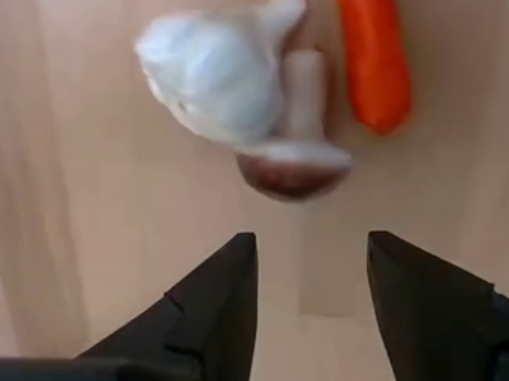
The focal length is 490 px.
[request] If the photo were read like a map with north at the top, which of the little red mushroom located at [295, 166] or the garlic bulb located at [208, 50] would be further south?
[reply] The little red mushroom.
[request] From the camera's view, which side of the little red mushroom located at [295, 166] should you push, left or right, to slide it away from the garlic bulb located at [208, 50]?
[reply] Left.
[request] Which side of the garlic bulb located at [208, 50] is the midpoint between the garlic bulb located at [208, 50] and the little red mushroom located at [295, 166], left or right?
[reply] Right.
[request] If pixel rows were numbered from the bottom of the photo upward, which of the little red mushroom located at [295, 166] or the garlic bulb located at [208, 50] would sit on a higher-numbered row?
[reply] The garlic bulb.
